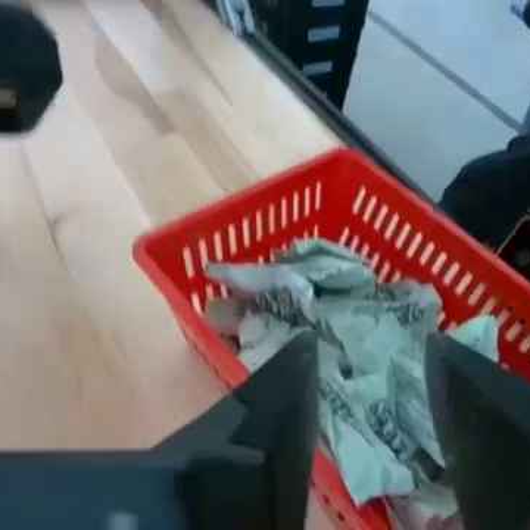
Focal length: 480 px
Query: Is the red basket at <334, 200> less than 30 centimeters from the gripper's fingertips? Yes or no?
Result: Yes
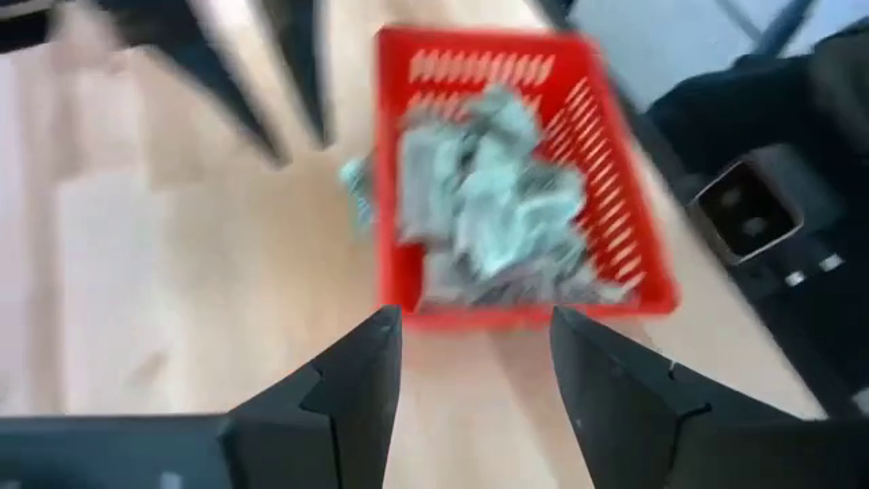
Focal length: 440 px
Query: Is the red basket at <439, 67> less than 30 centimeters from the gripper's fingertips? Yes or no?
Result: Yes
